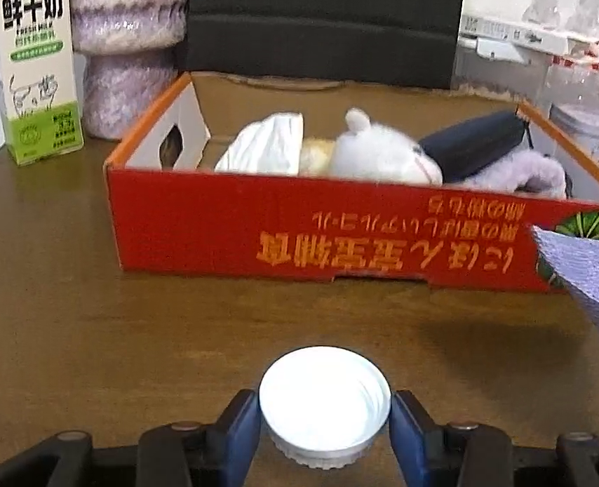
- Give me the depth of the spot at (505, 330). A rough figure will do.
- About 28 centimeters
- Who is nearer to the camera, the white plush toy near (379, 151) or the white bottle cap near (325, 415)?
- The white bottle cap
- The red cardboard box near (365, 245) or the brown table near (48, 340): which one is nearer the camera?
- The brown table
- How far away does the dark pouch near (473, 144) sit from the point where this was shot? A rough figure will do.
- About 31 centimeters
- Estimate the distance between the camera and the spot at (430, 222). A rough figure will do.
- About 29 centimeters
